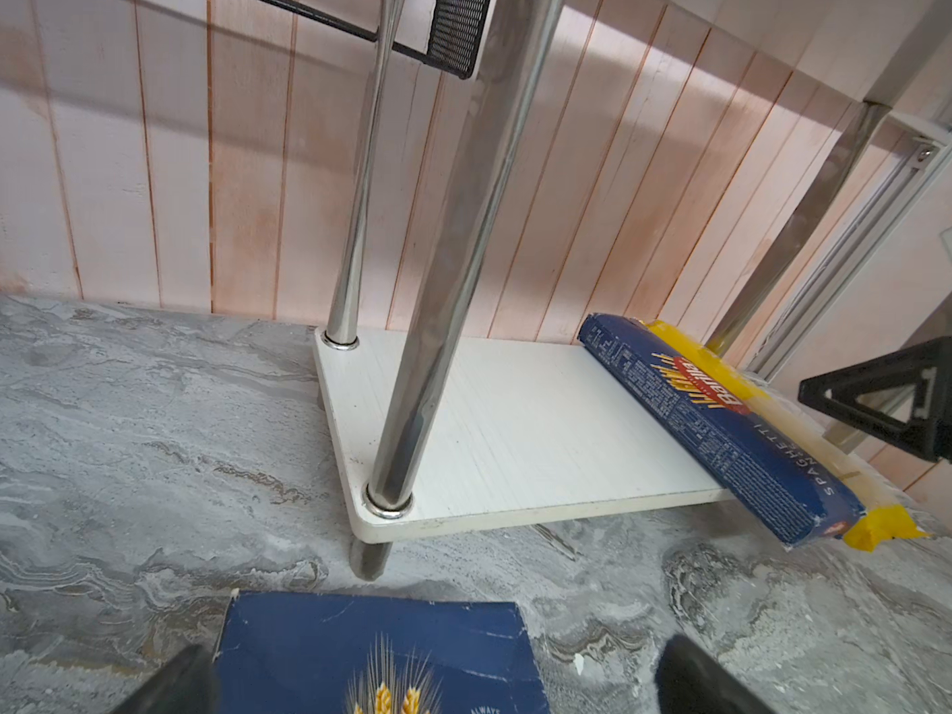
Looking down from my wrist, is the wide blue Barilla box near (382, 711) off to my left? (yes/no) yes
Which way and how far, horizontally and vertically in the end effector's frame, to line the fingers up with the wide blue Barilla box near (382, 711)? Go 0.021 m left and 0.091 m down.
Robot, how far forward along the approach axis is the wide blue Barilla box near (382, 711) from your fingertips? About 0.043 m along the axis.
